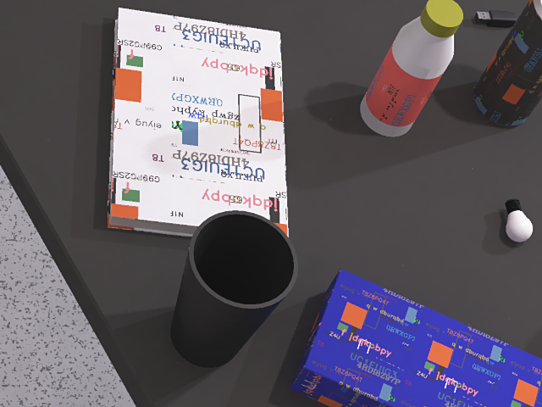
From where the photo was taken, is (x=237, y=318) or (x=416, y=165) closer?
(x=237, y=318)

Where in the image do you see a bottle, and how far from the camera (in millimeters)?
(412, 69), 1116 millimeters

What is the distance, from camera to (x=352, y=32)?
1.238m

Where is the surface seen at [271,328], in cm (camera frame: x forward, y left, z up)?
(106.0, 0.0, -9.2)

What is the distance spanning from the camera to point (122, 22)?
1.155 meters

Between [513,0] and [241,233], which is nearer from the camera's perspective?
[241,233]

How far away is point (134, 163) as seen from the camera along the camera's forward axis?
3.562 feet

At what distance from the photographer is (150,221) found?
1.067 m

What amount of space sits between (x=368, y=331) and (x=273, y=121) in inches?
7.93

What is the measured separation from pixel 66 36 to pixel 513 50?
0.361 metres

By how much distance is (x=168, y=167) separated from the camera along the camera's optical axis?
3.583 ft

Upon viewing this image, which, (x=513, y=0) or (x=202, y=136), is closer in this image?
(x=202, y=136)

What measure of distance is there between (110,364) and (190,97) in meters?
0.677

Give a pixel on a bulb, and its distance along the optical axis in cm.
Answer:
[517,222], 114.9 cm

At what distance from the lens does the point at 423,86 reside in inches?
44.56

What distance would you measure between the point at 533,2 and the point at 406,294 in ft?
0.824

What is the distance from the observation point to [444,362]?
1.041m

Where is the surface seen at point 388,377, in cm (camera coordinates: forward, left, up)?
(102.2, -8.4, -12.4)

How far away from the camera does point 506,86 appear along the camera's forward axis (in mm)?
1186
